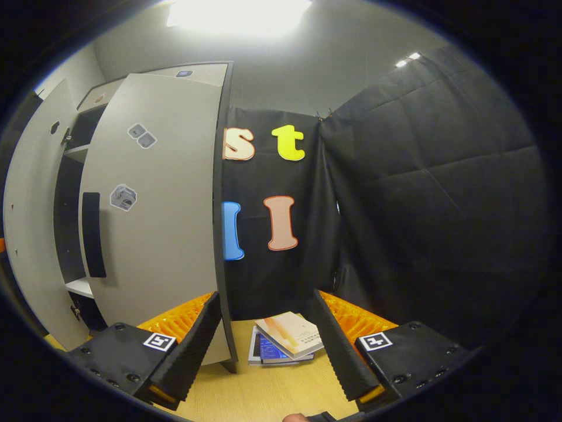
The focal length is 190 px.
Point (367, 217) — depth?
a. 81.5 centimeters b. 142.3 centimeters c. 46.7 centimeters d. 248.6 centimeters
a
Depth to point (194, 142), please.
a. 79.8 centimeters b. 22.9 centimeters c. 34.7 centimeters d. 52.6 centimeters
c
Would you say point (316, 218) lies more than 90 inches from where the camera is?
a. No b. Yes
a
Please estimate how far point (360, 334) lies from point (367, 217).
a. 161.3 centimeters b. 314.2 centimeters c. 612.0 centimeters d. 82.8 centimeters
d
